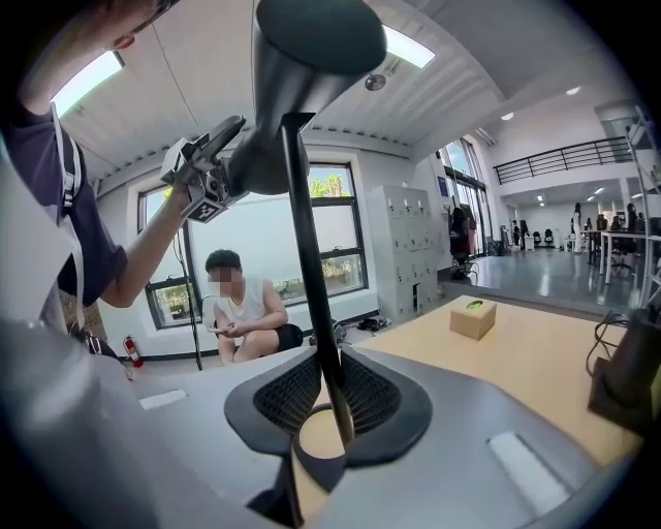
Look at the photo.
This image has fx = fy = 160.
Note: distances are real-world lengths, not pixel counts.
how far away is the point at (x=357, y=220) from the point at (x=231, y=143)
It's about 211.6 cm.
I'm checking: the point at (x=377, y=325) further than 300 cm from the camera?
nope
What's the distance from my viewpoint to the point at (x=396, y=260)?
Approximately 184.9 cm.
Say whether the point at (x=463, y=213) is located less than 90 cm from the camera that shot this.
nope
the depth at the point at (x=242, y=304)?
Around 88.8 cm.
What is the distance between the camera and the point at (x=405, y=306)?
Its depth is about 194.0 cm.
